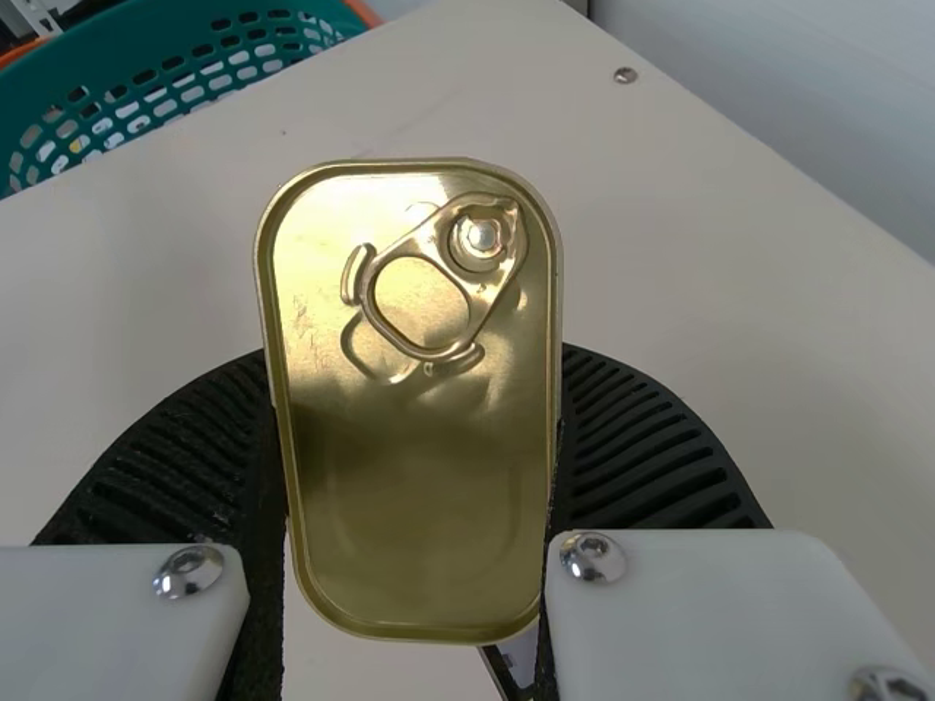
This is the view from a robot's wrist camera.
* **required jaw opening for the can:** 4.9 centimetres
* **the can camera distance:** 9.5 centimetres
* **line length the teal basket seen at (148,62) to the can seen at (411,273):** 54.4 centimetres
